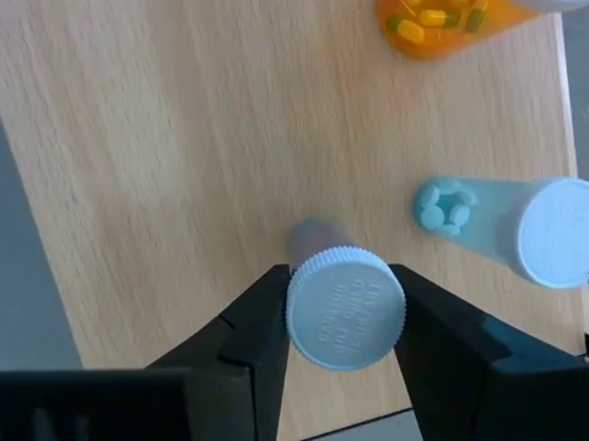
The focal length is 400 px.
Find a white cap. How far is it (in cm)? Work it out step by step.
Position in the image: (345, 293)
Endpoints: (345, 246), (345, 370)
Size in the image = 370 − 246 = 124 px
Real size ≈ 2.8 cm
Distance from the camera = focal length × real size / size in the image = 400 × 2.8 / 124 = 9.0 cm
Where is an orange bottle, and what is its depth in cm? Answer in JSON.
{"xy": [430, 26], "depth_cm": 12.6}
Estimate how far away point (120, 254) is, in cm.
13.6
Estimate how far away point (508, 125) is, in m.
0.15
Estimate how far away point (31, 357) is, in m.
0.18
